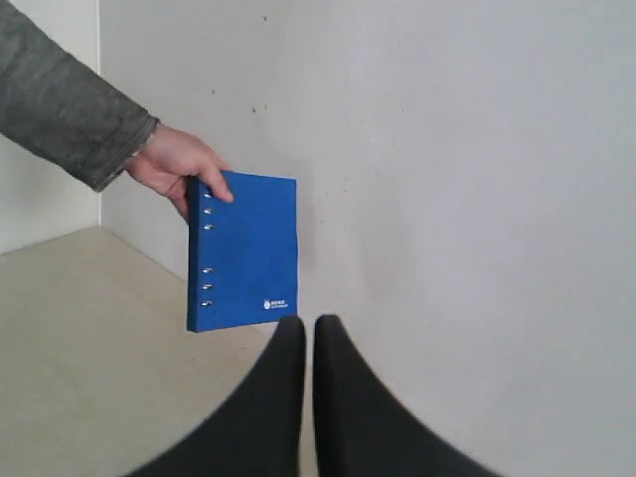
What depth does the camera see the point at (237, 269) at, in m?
0.562

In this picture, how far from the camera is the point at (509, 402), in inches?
26.9

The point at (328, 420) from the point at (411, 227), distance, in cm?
63.3

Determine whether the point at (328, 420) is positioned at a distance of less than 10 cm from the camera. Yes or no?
yes

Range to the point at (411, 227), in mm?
694

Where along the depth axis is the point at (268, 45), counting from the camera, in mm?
755

